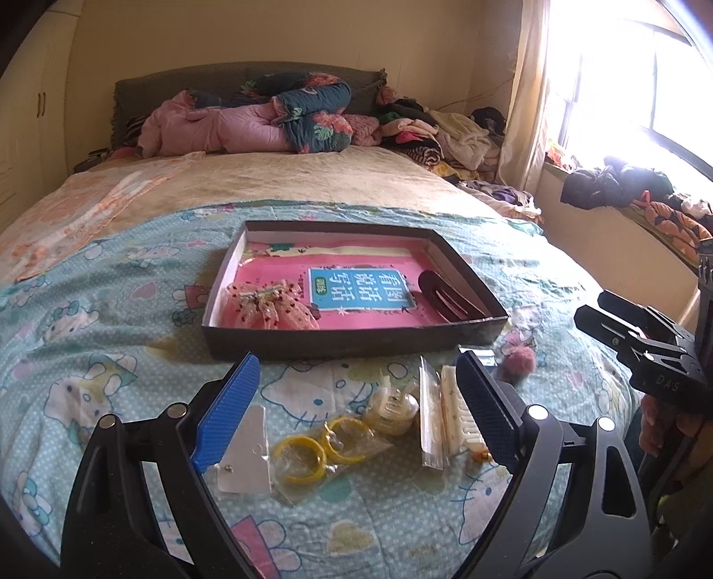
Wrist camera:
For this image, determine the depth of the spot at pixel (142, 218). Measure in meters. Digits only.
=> 0.43
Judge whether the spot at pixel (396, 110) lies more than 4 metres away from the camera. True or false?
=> false
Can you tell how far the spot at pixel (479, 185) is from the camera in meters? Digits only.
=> 1.63
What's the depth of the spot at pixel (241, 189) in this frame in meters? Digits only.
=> 0.59
